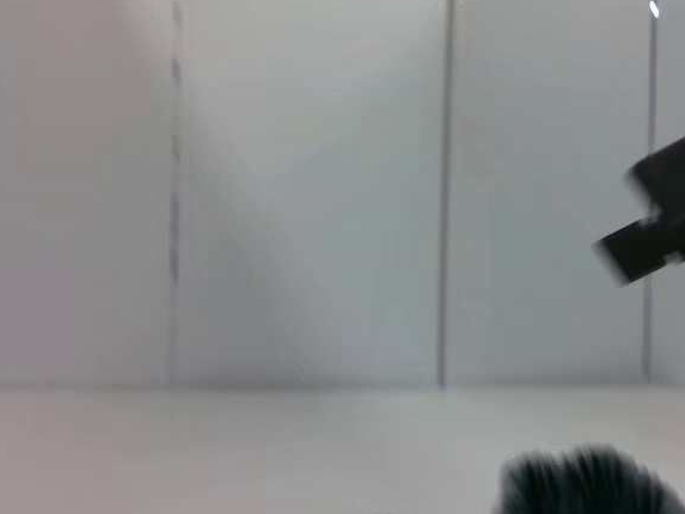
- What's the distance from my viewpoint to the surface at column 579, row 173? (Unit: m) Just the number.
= 1.150
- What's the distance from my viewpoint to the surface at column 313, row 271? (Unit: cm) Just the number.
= 105.0
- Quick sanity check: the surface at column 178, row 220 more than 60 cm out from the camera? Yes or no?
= yes
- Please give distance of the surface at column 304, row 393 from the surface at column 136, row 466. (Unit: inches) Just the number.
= 15.4
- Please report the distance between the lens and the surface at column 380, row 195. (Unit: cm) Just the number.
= 107.0
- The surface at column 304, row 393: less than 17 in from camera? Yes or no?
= no
